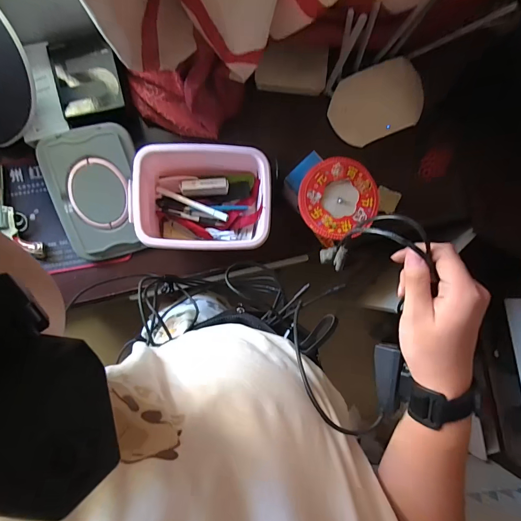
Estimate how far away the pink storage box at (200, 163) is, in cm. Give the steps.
Edge pixels: (130, 198), (271, 198)
True span ≈ 27.6 cm
Span in the image = 271 - 130 = 141 px
Focal length ≈ 330 px
Distance = focal length * true span / span in the image = 330 * 27.6 / 141 = 64.6 cm
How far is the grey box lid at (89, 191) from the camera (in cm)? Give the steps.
Edge pixels: (79, 127), (122, 256)
True span ≈ 27.5 cm
Span in the image = sqrt((122 - 79)^2 + (256 - 127)^2) = 136 px
Distance = focal length * true span / span in the image = 330 * 27.5 / 136 = 66.7 cm
